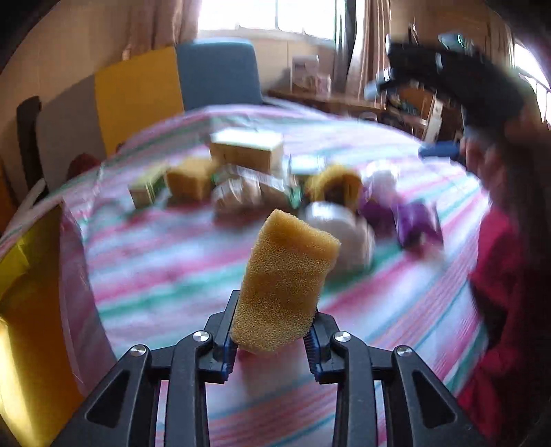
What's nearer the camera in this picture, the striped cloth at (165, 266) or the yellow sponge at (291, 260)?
The yellow sponge is the nearer one.

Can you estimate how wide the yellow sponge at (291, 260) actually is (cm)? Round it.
Roughly 3 cm.

